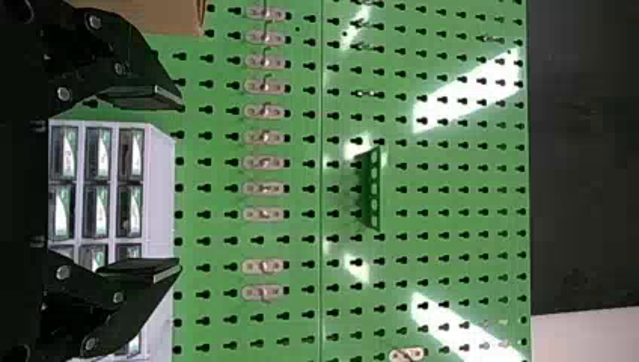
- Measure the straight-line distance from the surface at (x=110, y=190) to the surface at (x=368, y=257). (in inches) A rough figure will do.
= 19
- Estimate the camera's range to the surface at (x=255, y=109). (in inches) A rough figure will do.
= 26
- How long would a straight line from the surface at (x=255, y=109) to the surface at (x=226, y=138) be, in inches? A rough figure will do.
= 3
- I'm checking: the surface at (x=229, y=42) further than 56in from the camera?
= no
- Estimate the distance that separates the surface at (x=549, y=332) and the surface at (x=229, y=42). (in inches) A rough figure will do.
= 44
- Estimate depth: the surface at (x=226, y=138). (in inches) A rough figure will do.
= 26
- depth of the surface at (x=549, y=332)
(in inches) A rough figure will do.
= 36
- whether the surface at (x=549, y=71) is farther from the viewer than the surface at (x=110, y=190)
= yes
